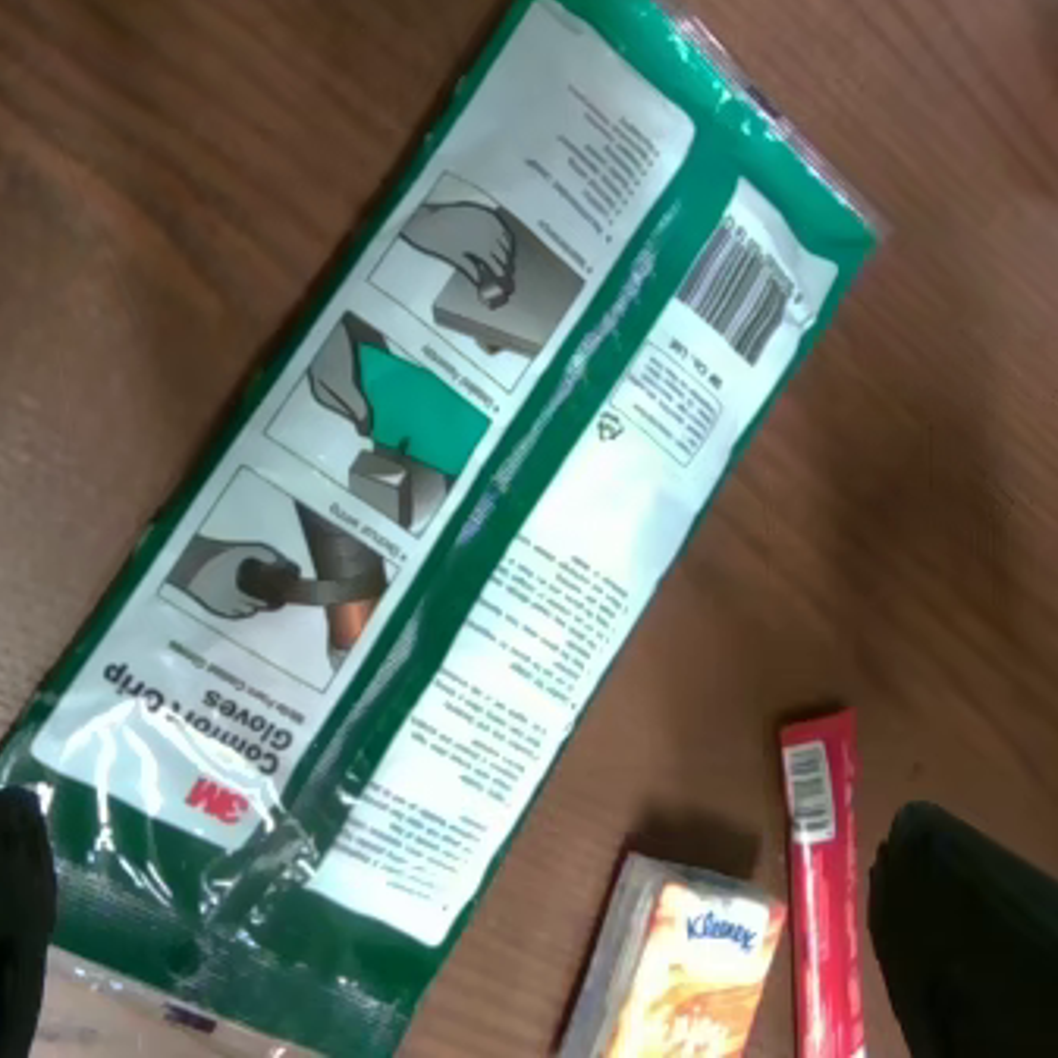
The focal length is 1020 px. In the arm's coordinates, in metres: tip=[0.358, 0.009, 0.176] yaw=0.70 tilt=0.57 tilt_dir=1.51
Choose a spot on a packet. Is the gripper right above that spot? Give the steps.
Packet: at (306, 711)
Going straight down, the gripper lands at: (185, 592)
Error right in the picture ≈ 0.031 m
Error up in the picture ≈ -0.033 m
Picture right, in the arm's axes = (cos(yaw), sin(yaw)) = (cos(0.70), sin(0.70)) = (0.765, 0.644)
Picture up, in the arm's axes = (-sin(yaw), cos(yaw)) = (-0.644, 0.765)
Move = error right × picture right + error up × picture up = 0.031 × (0.765, 0.644) + (-0.033) × (-0.644, 0.765) = (0.045, -0.005) m
Target = tip + move = (0.358, 0.009) + (0.045, -0.005) = (0.403, 0.004) m
Length of the move = √(0.045² + (-0.005)²) = 0.045 m
Lined up (within 0.02 m)? 0.045 ≥ 0.02, so no
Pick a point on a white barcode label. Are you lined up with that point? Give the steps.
White barcode label: at (808, 764)
Going straight down, the gripper lands at: (185, 592)
Error right in the picture ≈ 0.202 m
Error up in the picture ≈ -0.069 m
Picture right, in the arm's axes = (cos(yaw), sin(yaw)) = (cos(0.70), sin(0.70)) = (0.765, 0.644)
Picture up, in the arm's axes = (-sin(yaw), cos(yaw)) = (-0.644, 0.765)
Move = error right × picture right + error up × picture up = 0.202 × (0.765, 0.644) + (-0.069) × (-0.644, 0.765) = (0.199, 0.077) m
Target = tip + move = (0.358, 0.009) + (0.199, 0.077) = (0.557, 0.086) m
Length of the move = √(0.199² + 0.077²) = 0.213 m
Lined up (within 0.02 m)? 0.213 ≥ 0.02, so no
